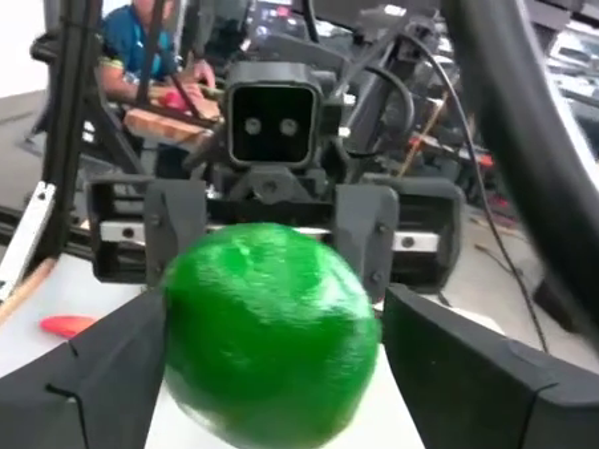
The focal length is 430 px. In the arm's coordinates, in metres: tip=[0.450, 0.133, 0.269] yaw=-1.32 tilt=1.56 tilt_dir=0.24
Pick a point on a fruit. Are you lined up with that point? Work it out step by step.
Fruit: at (274, 331)
Going straight down, the gripper lands at: (285, 308)
Offset right in the picture ~ -0.003 m
Offset up in the picture ~ -0.012 m
Picture right, in the arm's axes = (cos(yaw), sin(yaw)) = (cos(-1.32), sin(-1.32)) = (0.248, -0.969)
Picture up, in the arm's axes = (-sin(yaw), cos(yaw)) = (0.969, 0.248)
Move = offset right * picture right + offset up * picture up = -0.003 * (0.248, -0.969) + (-0.012) * (0.969, 0.248) = (-0.012, 0.000) m
Goal = tip + move = (0.450, 0.133) + (-0.012, 0.000) = (0.438, 0.133) m
Distance to move = sqrt((-0.012)**2 + 0.000**2) = 0.012 m
Lined up (within 0.02 m)? 0.012 < 0.02, so yes
